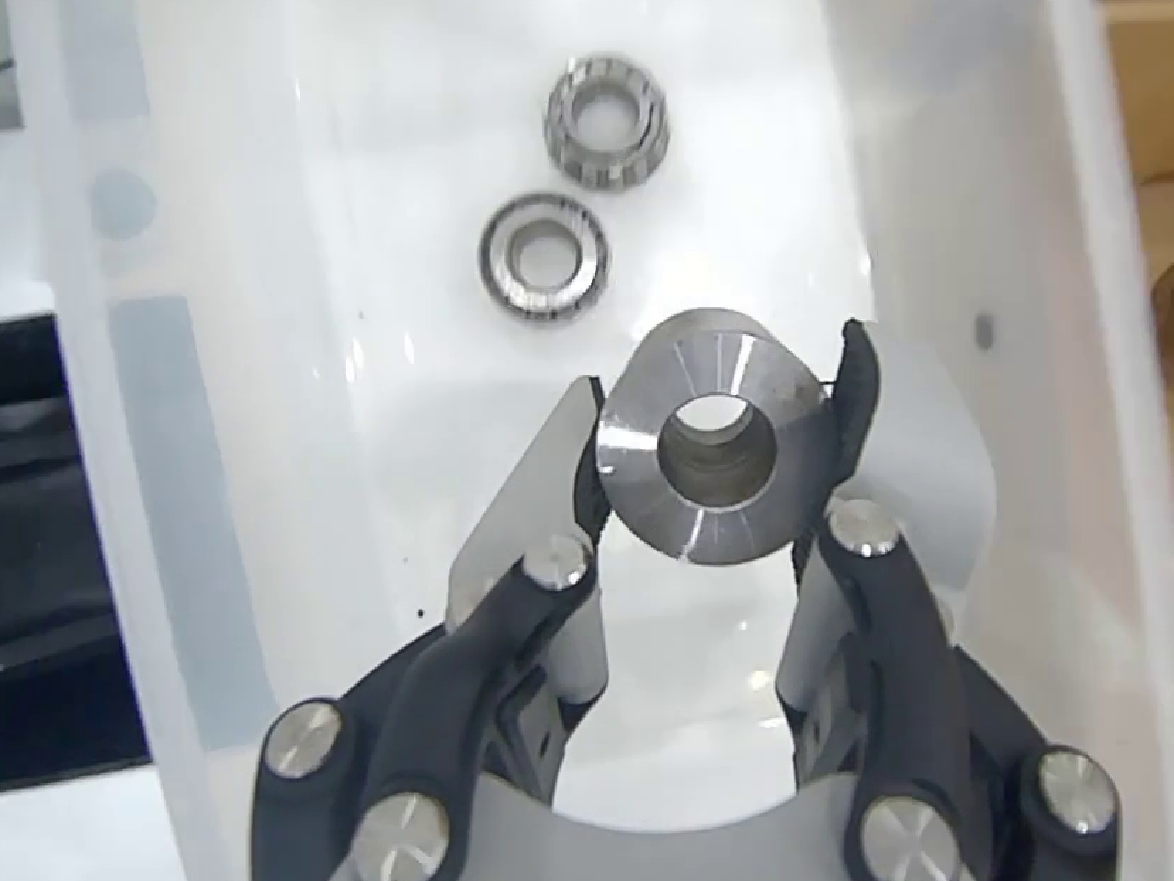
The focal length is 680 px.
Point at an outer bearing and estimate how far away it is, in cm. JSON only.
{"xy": [541, 214], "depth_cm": 19.7}
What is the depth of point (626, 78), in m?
0.197
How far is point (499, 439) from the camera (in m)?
0.214
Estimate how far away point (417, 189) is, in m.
0.210
